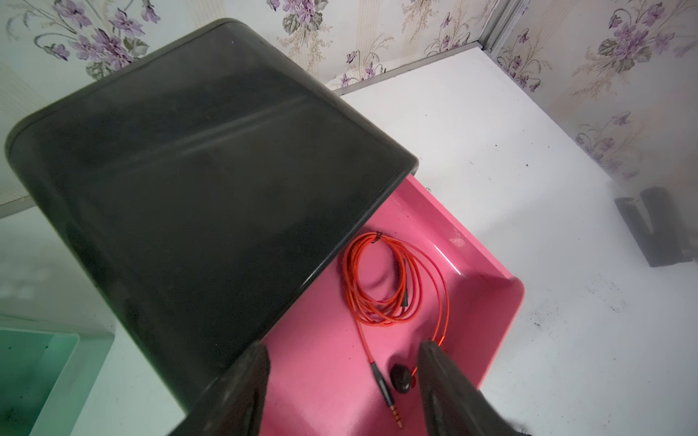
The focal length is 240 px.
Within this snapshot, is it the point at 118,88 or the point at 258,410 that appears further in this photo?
the point at 118,88

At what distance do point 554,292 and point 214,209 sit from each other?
0.413 m

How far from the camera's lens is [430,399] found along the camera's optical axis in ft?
0.278

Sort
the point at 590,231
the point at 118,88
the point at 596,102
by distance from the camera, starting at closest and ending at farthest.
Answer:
the point at 118,88 < the point at 590,231 < the point at 596,102

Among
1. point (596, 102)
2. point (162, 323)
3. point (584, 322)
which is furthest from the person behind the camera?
point (596, 102)

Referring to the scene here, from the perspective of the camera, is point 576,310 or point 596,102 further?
point 596,102

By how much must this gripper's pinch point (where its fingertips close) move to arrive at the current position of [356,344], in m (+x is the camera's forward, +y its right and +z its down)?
(0.072, 0.008, 0.032)

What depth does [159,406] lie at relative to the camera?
246 mm

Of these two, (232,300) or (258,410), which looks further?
(232,300)

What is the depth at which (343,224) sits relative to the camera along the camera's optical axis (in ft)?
0.450

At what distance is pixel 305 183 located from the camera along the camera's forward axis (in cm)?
14.5

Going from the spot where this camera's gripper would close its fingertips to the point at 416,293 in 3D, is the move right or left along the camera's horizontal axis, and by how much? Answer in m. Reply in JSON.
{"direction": "right", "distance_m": 0.054}

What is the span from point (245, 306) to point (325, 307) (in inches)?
2.54

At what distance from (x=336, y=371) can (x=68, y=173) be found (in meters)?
0.191

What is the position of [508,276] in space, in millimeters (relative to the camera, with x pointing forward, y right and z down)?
(171, 115, 40)

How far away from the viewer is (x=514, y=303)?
16.0cm

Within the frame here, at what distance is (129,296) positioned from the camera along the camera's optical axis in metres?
0.120

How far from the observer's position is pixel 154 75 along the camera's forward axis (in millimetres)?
168

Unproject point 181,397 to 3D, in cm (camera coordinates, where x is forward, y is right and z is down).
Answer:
(10.5, -7.0, 7.3)

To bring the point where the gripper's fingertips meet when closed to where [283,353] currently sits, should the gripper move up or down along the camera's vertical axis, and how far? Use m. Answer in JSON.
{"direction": "down", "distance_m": 0.032}

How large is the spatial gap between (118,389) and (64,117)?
0.251 m

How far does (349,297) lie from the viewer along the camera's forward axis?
6.71 inches

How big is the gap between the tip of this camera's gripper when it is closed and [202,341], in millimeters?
66

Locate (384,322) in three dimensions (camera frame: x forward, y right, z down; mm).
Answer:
(171, 28, 70)

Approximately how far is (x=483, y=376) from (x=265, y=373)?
122mm

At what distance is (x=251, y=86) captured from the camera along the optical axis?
17.0 centimetres

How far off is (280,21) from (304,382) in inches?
15.28
